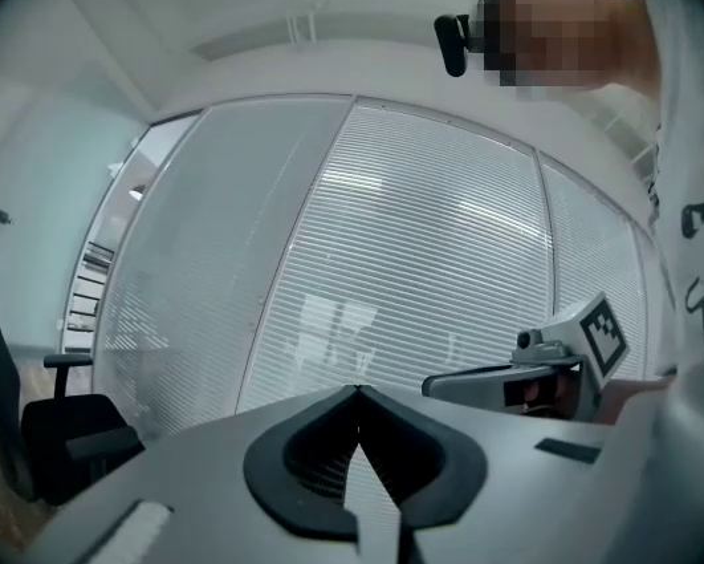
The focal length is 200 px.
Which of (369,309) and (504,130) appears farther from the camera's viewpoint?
(504,130)

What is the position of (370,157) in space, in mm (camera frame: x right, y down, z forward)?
(83, -563, 821)

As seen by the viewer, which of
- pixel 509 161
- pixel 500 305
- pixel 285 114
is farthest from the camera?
pixel 285 114

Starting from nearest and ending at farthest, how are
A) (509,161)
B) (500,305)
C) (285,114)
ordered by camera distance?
(500,305)
(509,161)
(285,114)

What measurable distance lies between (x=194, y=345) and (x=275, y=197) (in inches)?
27.56

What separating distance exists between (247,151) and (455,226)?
1.07 meters

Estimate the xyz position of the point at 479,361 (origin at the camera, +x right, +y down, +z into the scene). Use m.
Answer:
(0.443, 0.274, 0.596)

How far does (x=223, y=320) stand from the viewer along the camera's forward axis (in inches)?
26.48

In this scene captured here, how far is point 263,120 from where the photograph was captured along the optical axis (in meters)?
0.94

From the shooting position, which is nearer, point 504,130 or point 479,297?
point 479,297

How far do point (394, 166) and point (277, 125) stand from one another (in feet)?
2.32

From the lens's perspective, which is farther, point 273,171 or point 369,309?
point 273,171

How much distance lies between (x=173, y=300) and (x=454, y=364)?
1156 mm

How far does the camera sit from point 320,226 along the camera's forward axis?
74.7cm

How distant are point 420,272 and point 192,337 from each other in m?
0.92

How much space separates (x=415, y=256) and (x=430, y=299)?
16.0 centimetres

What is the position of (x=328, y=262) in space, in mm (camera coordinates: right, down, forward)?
(-86, -72, 711)

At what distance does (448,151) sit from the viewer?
0.82 m

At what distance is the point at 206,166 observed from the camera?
34.74 inches

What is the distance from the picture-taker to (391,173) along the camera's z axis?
79.4 cm

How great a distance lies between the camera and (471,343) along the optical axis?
61.4 cm

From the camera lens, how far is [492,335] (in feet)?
2.02

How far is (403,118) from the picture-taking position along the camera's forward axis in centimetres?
88.6
